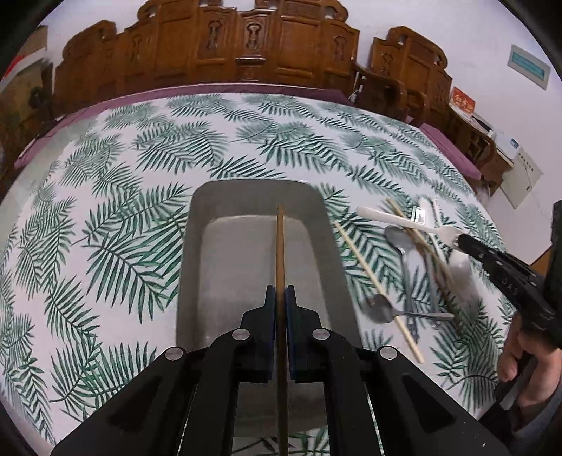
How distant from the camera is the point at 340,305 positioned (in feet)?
0.54

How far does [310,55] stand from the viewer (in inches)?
34.53

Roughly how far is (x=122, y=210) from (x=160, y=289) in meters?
0.14

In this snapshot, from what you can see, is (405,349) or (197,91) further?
(197,91)

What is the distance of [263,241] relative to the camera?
226 millimetres

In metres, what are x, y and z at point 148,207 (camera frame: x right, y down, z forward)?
(-0.167, -0.039, 0.236)

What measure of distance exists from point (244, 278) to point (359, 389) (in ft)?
0.54

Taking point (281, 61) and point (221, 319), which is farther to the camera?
point (281, 61)

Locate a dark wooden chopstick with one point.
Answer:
(280, 245)

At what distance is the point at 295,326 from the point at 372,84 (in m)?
1.10

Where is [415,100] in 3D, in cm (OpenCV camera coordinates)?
(57.4, -58.7, 64.4)

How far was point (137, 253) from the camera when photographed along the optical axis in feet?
0.65

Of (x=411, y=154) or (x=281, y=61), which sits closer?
(x=411, y=154)

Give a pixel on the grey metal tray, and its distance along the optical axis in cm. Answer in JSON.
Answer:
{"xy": [224, 196], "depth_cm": 21.3}

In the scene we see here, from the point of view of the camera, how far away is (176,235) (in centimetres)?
21.9

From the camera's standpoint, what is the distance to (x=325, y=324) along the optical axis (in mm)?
183

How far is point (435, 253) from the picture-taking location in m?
0.26

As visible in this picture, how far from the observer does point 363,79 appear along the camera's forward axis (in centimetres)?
83.5

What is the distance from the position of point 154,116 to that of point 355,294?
0.55 metres
